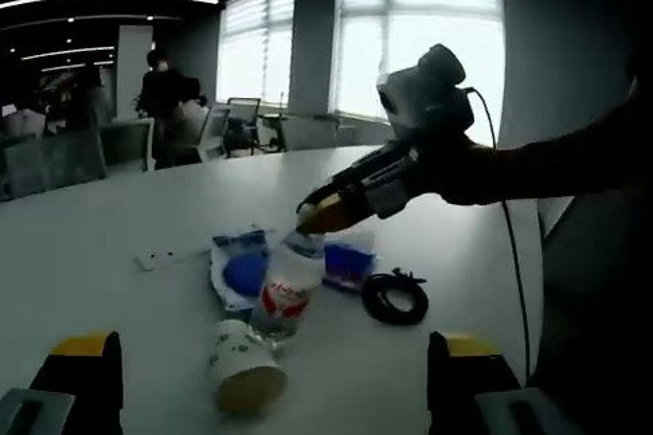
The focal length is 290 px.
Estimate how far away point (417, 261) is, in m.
0.490
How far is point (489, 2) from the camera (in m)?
1.311
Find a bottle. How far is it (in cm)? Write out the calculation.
Pixel: (294, 273)
Opposite edges: (265, 279), (311, 294)
Size in the image = sqrt((311 - 265)^2 + (294 - 279)^2) = 48 px
Real size ≈ 4.6 cm
Depth = focal length * real size / size in the image = 290 * 4.6 / 48 = 27.8 cm
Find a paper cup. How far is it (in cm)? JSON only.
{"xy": [250, 380], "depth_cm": 21.9}
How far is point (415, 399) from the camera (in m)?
0.232
